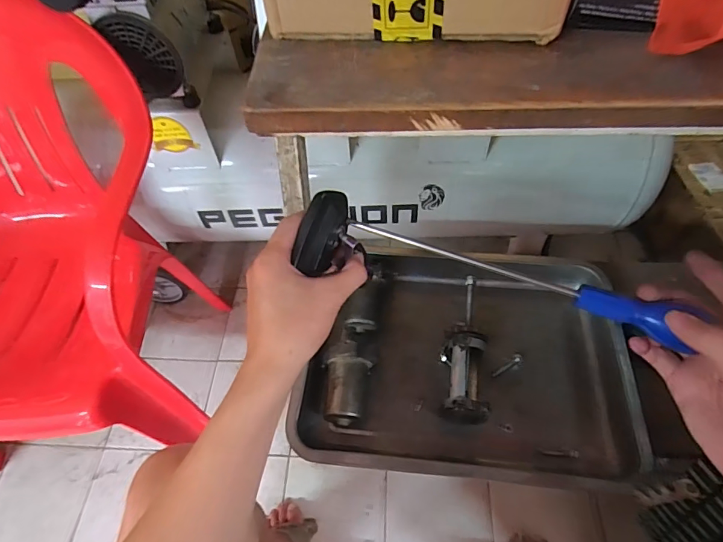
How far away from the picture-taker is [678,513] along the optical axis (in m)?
0.481

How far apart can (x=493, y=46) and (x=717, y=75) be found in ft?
0.439

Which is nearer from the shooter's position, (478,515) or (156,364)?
(478,515)

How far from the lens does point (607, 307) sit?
1.055 ft

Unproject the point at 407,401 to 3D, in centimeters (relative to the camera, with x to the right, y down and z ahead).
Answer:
(5.6, 15.9, 52.9)

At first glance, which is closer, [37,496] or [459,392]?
[459,392]

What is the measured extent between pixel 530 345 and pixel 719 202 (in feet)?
2.367

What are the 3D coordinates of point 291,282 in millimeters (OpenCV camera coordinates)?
(-53, 9, 331)

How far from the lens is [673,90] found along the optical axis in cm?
26.0

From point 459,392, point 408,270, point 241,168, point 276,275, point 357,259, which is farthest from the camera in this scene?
point 241,168

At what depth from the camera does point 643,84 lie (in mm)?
264

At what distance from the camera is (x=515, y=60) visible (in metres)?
0.285

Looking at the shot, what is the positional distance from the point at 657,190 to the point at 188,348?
1.017 m

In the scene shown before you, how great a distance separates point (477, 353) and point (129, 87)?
557mm

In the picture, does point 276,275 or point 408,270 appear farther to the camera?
point 408,270

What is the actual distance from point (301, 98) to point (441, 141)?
485 millimetres

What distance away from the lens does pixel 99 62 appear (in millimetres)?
554

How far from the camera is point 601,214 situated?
31.51 inches

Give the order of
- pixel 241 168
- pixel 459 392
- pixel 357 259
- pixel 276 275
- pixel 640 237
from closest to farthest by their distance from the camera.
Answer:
pixel 276 275, pixel 357 259, pixel 459 392, pixel 241 168, pixel 640 237

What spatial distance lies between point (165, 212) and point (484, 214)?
23.79 inches

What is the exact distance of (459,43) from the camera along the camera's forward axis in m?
0.296

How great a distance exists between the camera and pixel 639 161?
2.397 feet

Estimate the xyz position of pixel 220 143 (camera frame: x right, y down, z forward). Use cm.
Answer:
(-24.5, -22.3, 75.4)
